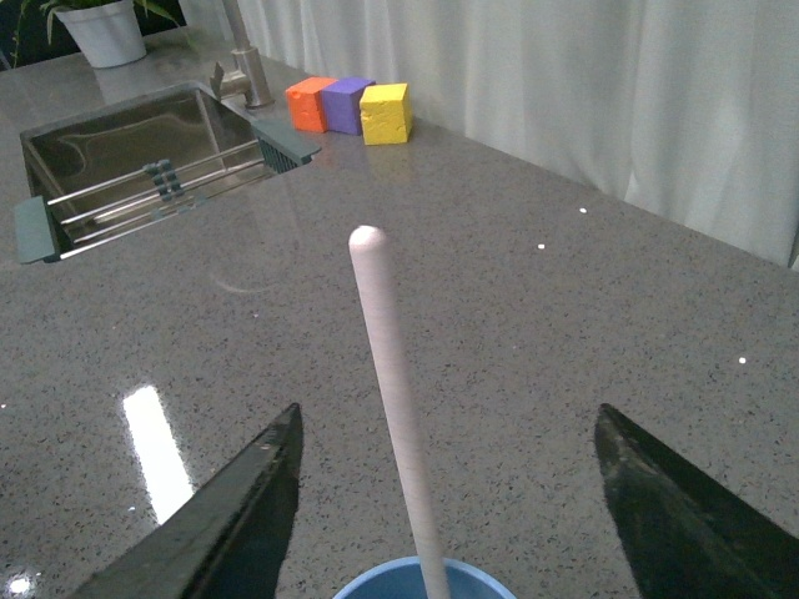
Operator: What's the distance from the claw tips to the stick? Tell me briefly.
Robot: The gap from the gripper tips to the stick is around 3.6 cm.
